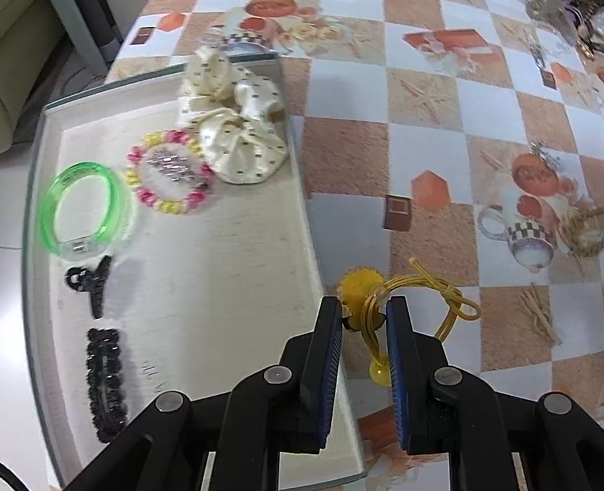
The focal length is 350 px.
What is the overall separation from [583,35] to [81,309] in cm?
62.4

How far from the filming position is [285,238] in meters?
0.237

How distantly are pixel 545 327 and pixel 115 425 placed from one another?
318 millimetres

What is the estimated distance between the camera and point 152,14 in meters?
0.297

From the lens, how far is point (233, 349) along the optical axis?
21.7 cm

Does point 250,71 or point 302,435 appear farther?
point 250,71

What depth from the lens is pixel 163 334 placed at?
21.8cm

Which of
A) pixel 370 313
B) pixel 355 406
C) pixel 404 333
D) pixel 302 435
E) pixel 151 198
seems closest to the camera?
pixel 302 435

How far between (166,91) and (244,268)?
158 mm

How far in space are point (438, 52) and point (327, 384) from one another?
323 mm

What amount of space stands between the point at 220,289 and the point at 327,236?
8.0cm

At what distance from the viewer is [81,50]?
0.818 meters

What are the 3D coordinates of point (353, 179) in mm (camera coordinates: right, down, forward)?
(37, -47, 252)

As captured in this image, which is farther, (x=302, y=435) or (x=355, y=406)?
(x=355, y=406)

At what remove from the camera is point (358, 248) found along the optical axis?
239mm

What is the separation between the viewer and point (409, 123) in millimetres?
264

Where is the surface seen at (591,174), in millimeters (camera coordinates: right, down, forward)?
(278, -65, 255)

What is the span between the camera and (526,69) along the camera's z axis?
11.20 inches

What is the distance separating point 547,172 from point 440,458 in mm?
254

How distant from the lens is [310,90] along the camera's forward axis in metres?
0.272

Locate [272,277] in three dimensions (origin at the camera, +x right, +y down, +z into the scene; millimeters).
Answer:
(-19, 21, 230)

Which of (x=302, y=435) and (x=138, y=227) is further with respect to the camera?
(x=138, y=227)

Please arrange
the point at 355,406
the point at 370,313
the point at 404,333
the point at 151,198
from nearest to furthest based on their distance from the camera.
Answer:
the point at 404,333 < the point at 370,313 < the point at 355,406 < the point at 151,198
